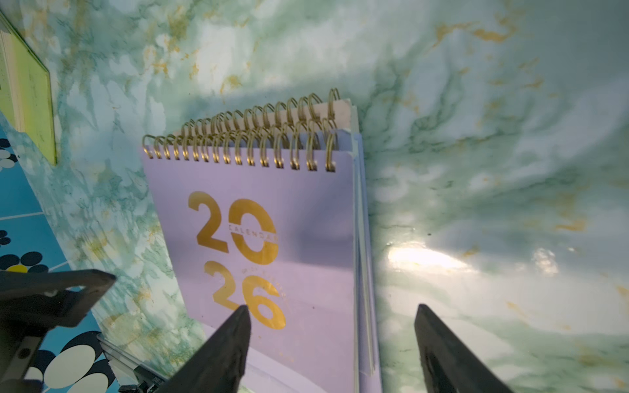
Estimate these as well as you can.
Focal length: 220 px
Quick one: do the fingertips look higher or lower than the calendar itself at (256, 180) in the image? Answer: The fingertips are lower in the image.
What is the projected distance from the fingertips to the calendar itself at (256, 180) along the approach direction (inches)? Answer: Looks like 1.8 in.
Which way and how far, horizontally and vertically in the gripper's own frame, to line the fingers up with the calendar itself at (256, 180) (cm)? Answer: Move 3.9 cm to the left and 4.0 cm up.
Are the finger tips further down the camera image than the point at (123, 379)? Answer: No.
